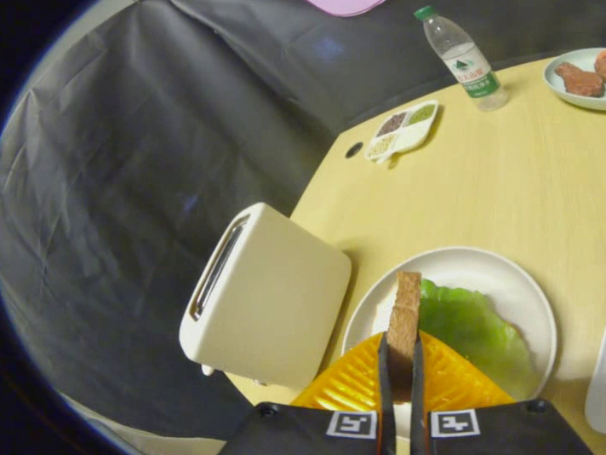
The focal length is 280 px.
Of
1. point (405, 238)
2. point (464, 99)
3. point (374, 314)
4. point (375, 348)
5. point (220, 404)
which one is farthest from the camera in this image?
point (220, 404)

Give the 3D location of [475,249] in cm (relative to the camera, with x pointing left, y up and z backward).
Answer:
(-15.4, -2.3, -21.6)

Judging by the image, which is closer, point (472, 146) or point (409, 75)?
point (472, 146)

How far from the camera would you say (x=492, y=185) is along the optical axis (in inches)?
10.31

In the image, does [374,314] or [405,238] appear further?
[405,238]

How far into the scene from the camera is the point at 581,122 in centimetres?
18.7

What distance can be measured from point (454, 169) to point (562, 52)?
47.6 cm

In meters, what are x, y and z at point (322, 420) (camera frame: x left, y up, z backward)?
(0.001, -0.065, -0.065)

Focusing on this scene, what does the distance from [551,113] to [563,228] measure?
0.724 feet

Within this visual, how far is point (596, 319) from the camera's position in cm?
10.4

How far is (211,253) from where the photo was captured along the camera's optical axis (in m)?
0.822

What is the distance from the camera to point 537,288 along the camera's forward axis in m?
0.149

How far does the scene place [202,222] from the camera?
818 millimetres

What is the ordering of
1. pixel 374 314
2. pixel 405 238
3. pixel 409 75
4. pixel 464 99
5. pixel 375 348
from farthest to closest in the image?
pixel 409 75
pixel 464 99
pixel 405 238
pixel 374 314
pixel 375 348

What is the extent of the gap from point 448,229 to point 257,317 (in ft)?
0.772

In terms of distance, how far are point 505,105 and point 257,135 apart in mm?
745

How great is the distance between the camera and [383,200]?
412 millimetres

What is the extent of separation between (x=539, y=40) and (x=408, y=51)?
13.03 inches

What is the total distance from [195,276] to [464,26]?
3.335 feet

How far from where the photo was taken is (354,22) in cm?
53.2

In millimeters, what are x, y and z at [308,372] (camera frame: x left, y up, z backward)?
(9, -197, -298)

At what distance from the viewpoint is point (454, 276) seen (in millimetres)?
226

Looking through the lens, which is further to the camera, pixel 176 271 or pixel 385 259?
pixel 176 271
